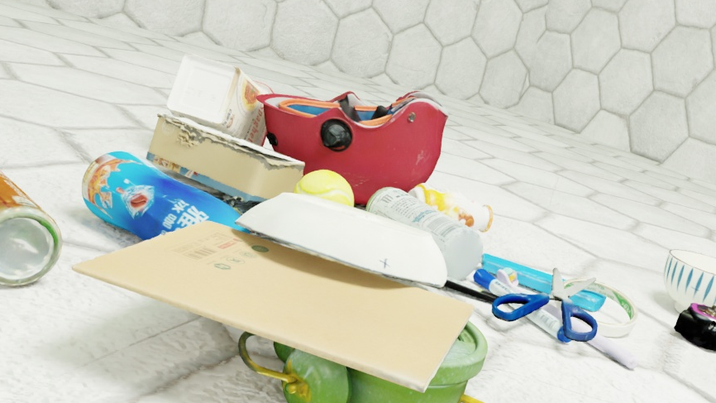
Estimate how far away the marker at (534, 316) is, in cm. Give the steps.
Opposite edges: (476, 271), (561, 331)
True span across the line of sight ≈ 10.2 cm
Span in pixels = √((561 − 476)² + (331 − 271)²) = 104 px
Focal length ≈ 760 px
Depth = focal length × true span ÷ span in pixels = 760 × 10.2 ÷ 104 = 74.5 cm
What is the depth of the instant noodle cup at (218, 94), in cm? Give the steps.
Opposite edges: (170, 92), (266, 129)
True span across the line of sight ≈ 13.3 cm
Span in pixels = √((266 − 170)² + (129 − 92)²) = 103 px
Depth = focal length × true span ÷ span in pixels = 760 × 13.3 ÷ 103 = 98.1 cm
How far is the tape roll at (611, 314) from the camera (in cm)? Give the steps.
Opposite edges: (612, 287), (612, 338)
True span across the line of sight ≈ 5.2 cm
Span in pixels = 338 − 287 = 51 px
Depth = focal length × true span ÷ span in pixels = 760 × 5.2 ÷ 51 = 77.5 cm
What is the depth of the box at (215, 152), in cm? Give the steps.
Opposite edges: (152, 137), (294, 189)
True span across the line of sight ≈ 17.1 cm
Span in pixels = √((294 − 152)² + (189 − 137)²) = 151 px
Depth = focal length × true span ÷ span in pixels = 760 × 17.1 ÷ 151 = 86.1 cm
